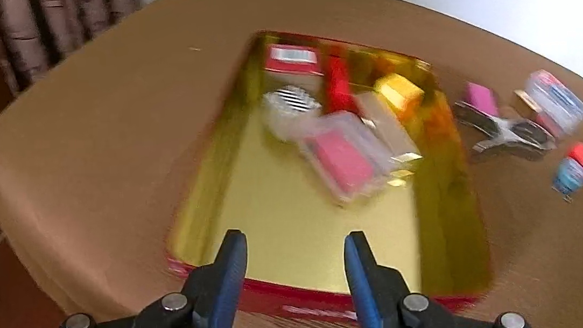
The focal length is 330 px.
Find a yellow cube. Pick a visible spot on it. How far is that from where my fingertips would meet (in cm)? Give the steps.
Where the fingertips would meet: at (295, 232), depth ≈ 13.1 cm
Yellow cube: at (400, 93), depth ≈ 29.4 cm
Ahead = object depth - fingertip depth = 29.4 - 13.1 = 16.3 cm
Right of the fingertips ≈ 9.6 cm
Down from the fingertips ≈ -8.3 cm
Straight-line distance = sqrt(ahead^2 + right^2 + down^2) = sqrt(16.3^2 + 9.6^2 + (-8.3)^2) = 20.7 cm
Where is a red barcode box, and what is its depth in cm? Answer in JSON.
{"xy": [292, 58], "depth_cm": 28.2}
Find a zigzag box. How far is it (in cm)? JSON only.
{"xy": [292, 102], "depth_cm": 26.2}
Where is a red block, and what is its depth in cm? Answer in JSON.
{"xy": [336, 85], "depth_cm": 29.1}
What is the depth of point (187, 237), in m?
0.177
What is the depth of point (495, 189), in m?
0.267
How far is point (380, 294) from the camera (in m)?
0.082
